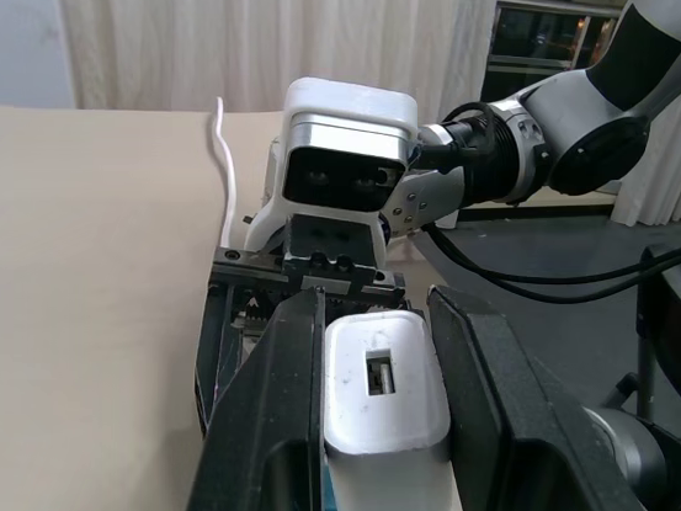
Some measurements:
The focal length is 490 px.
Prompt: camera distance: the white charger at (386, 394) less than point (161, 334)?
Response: yes

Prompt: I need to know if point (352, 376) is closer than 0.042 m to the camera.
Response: no

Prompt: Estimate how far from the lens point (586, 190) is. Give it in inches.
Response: Somewhere near 12.2 in.

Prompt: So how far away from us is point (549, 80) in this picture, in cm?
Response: 30.6 cm or so.

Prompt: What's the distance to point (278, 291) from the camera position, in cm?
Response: 19.9 cm from the camera.

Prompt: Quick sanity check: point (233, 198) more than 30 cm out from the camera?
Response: yes

